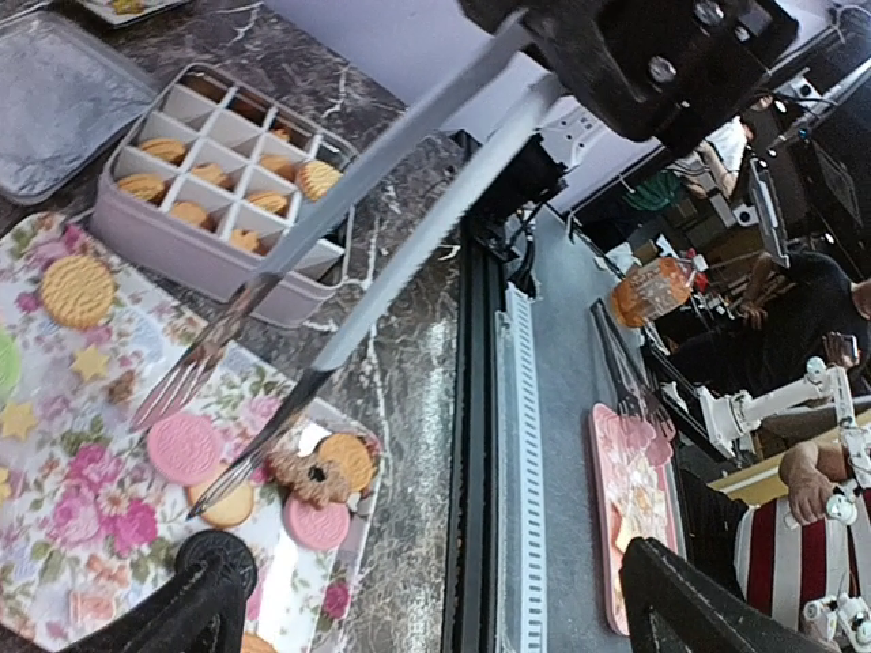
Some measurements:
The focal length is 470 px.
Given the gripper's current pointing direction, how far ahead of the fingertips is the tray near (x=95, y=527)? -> 2.5 in
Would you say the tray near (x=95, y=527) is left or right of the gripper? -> left
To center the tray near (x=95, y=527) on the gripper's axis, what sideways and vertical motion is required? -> 6.8 in to the left, 3.2 in down
